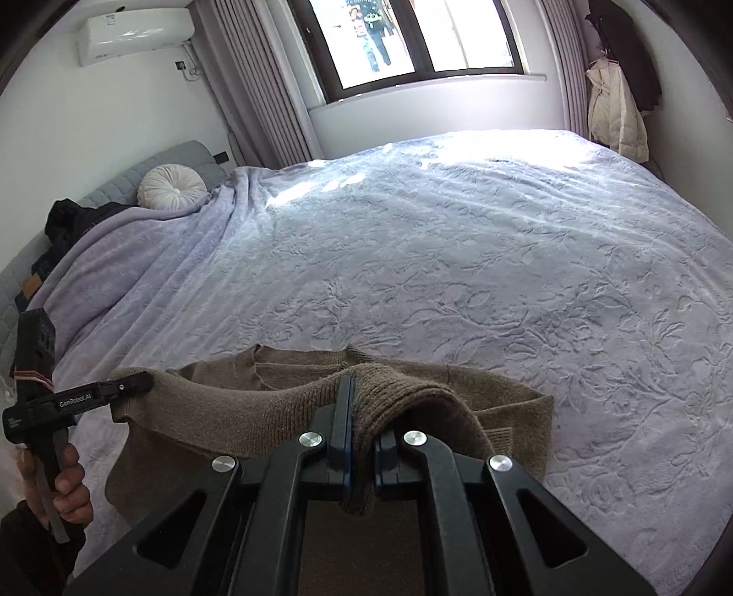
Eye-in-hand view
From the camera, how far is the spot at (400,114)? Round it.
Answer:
1.37 m
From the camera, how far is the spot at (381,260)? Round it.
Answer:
0.42 m
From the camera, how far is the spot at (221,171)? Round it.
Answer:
1.37 m
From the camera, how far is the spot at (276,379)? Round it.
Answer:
0.30 m
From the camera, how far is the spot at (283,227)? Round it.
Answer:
0.70 m
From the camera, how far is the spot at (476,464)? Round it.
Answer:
0.07 m
